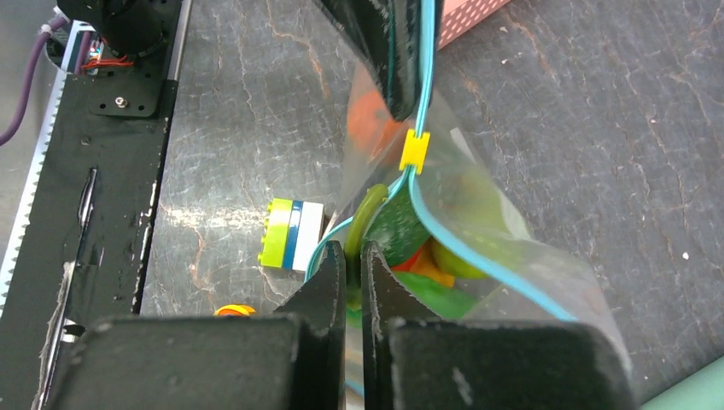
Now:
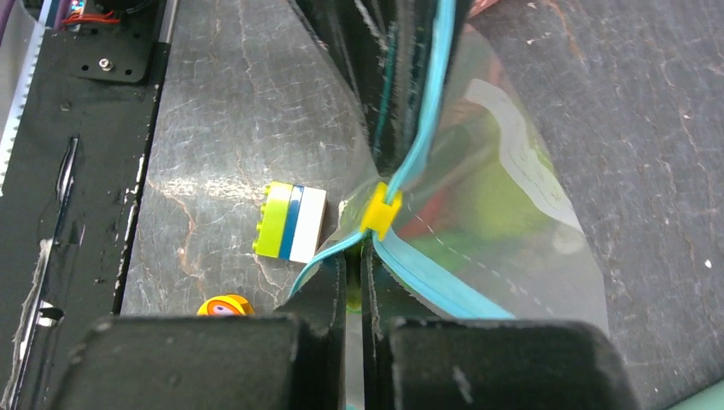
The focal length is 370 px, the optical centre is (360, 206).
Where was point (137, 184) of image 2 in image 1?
[150, 207]
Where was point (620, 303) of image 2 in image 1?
[606, 297]
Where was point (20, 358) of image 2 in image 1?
[47, 373]
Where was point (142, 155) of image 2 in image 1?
[154, 182]
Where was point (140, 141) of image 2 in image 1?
[152, 169]
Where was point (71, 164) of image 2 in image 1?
[91, 192]
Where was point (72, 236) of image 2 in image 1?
[93, 258]
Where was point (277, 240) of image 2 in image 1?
[280, 251]
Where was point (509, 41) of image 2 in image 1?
[485, 62]
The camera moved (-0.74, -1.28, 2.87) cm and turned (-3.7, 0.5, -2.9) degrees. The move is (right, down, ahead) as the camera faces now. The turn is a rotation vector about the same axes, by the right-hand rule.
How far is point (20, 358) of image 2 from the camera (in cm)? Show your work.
Match in image 1: (47, 373)
Lens distortion: small
Without the rotation = (47, 373) rotated by (3.7, -0.5, 2.9) degrees = (42, 330)
Disparity in y = 330 - 358 = -28 px
Pixels from centre = 330 - 206 = 124 px
Depth = (focal length * move down - pixels from centre * move ahead) / disparity = (370 * (-1.28) - 124 * 2.87) / (-28) = (-473.6 - 355.88) / (-28) = -829.48 / (-28) = 29.6 cm
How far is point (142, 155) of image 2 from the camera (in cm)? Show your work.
Match in image 1: (154, 182)
Lens distortion: small
Without the rotation = (154, 182) rotated by (3.7, -0.5, 2.9) degrees = (150, 147)
Disparity in x = 150 - 142 = 8 px, too small to triangulate
Depth by eye: about 34.4 cm
